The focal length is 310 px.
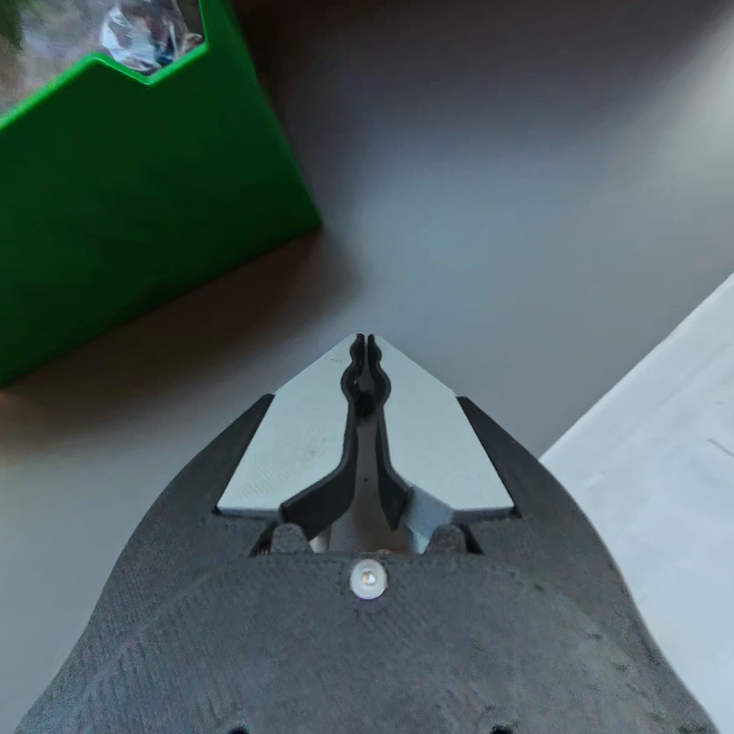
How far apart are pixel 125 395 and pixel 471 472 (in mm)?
209

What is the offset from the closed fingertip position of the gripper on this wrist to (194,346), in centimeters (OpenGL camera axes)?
(-10.2, -0.2, -3.0)

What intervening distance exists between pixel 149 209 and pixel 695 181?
0.23m

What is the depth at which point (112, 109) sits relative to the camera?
0.09m

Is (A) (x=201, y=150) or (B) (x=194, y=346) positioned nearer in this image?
(A) (x=201, y=150)

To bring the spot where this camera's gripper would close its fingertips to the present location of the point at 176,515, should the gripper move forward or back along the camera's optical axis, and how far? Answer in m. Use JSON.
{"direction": "back", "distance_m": 0.090}

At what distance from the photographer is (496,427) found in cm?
8.5

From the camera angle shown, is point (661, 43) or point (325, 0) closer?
point (661, 43)

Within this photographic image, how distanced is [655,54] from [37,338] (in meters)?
0.35

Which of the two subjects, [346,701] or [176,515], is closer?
[346,701]

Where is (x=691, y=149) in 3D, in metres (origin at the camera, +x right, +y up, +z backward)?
(0.143, 0.096, -0.136)

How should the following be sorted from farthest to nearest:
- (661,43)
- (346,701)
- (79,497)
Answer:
(79,497), (661,43), (346,701)

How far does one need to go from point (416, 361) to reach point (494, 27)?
19.1cm

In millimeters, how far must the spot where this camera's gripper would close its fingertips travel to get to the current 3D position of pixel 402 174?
94

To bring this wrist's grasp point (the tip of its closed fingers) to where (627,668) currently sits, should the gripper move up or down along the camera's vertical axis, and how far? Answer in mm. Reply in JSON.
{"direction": "down", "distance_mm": 55}

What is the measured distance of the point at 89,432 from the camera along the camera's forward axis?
7.52 inches

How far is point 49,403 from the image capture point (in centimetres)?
20.3

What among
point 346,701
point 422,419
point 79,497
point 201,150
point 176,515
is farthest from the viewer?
point 79,497

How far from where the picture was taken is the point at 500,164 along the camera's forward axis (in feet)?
0.51

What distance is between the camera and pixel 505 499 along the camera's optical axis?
0.07 meters

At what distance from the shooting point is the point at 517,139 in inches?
6.13

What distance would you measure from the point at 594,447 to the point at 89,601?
27.0 cm

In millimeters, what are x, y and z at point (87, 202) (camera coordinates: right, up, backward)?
(-101, 60, -112)

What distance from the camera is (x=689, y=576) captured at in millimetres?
106

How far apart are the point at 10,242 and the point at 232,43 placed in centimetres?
11.0

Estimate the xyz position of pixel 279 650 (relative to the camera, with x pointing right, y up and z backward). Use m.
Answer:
(-0.012, -0.039, -0.042)

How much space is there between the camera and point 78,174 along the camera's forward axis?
0.334 feet
